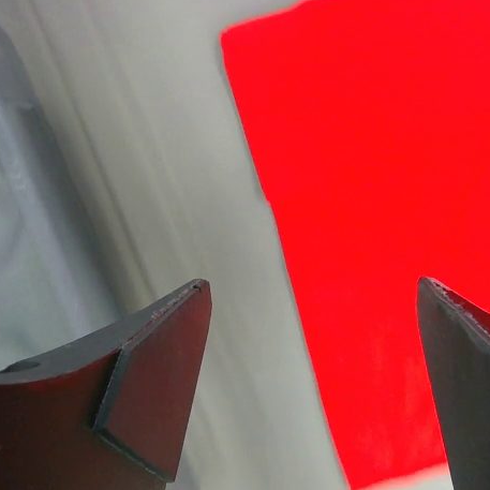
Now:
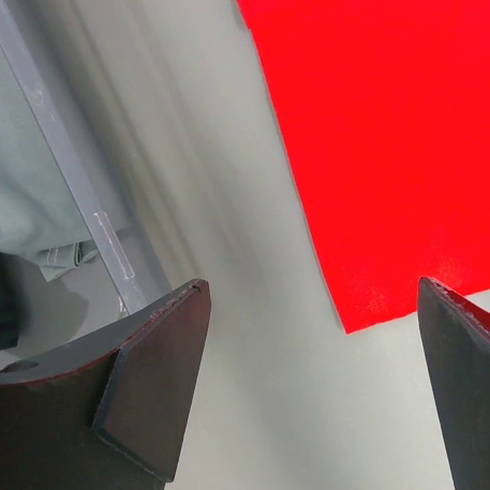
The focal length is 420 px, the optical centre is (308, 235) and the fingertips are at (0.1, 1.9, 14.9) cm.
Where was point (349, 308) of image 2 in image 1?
[354, 465]
